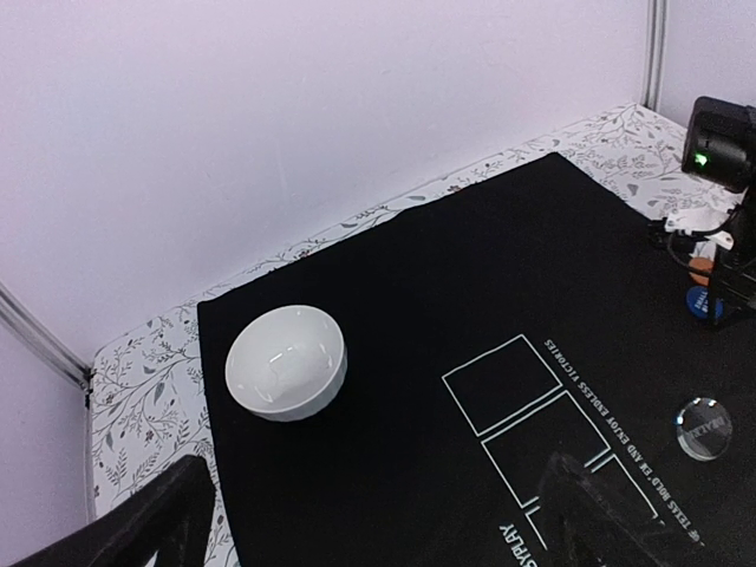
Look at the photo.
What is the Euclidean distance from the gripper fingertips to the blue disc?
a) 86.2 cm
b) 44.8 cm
b
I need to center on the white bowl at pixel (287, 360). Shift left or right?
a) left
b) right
a
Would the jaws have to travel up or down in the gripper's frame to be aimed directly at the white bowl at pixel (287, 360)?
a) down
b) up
a
